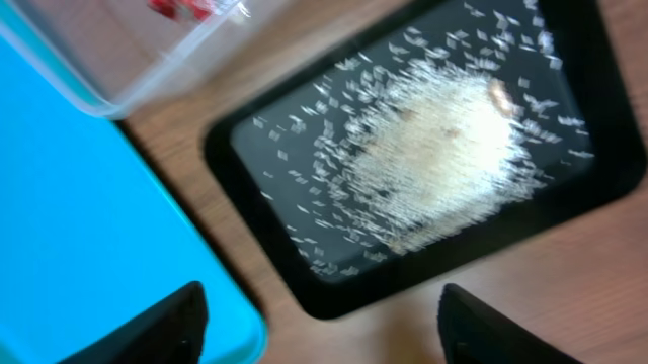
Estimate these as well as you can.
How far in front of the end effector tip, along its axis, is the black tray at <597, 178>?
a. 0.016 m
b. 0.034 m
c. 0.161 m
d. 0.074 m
c.
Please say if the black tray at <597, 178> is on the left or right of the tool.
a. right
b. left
a.
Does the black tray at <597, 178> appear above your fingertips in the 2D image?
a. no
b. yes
b.
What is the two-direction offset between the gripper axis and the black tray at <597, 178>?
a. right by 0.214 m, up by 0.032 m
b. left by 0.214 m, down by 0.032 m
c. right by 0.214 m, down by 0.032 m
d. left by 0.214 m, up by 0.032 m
c.
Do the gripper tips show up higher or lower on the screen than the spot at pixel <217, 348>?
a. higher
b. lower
a.
